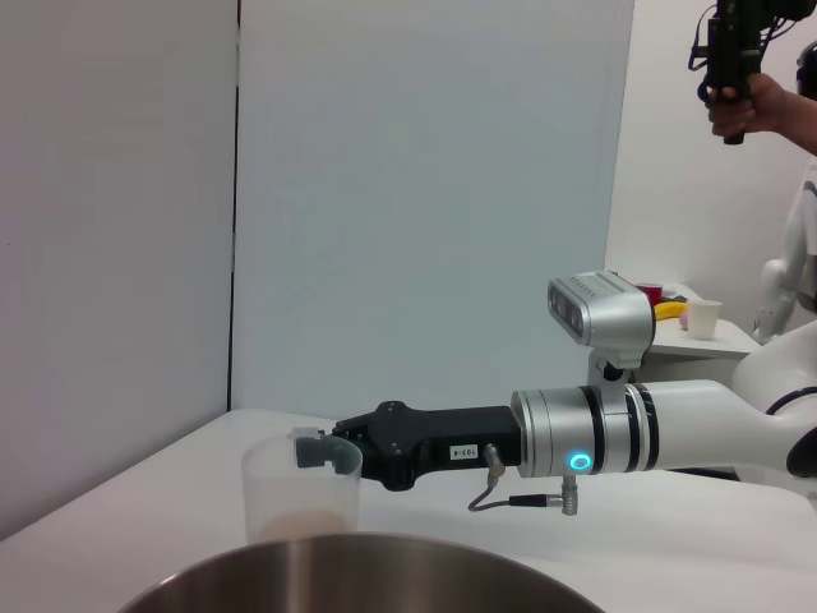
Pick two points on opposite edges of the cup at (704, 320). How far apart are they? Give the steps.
True span ≈ 8.9 cm
Edges: (704, 300), (704, 339)
Apparent span = 339 - 300 = 39 px
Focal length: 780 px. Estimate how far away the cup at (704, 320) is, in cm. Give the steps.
Distance = focal length · true span / apparent span = 780 · 8.9 / 39 = 178.0 cm
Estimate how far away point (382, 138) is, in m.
0.82
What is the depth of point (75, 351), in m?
0.63
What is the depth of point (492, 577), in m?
0.38
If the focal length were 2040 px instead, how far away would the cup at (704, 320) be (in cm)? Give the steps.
Distance = focal length · true span / apparent span = 2040 · 8.9 / 39 = 465.5 cm
